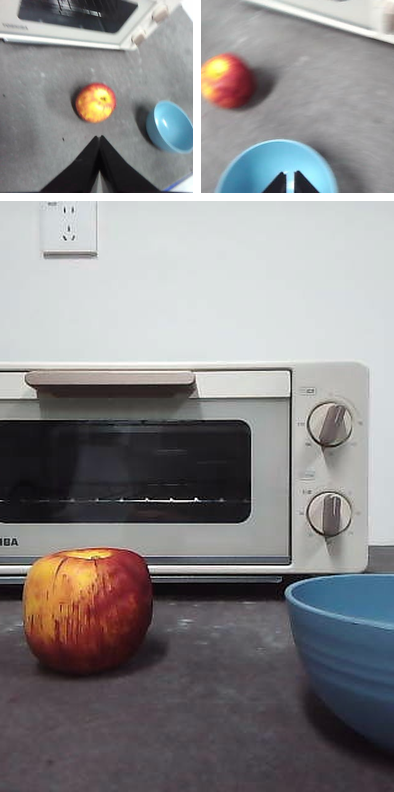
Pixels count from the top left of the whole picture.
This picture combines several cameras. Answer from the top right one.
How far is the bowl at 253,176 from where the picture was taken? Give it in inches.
Approx. 12.4 inches
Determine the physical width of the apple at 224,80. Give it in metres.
Approx. 0.069 metres
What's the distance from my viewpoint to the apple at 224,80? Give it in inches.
Approx. 13.8 inches
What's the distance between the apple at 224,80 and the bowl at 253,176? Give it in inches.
Approx. 5.0 inches
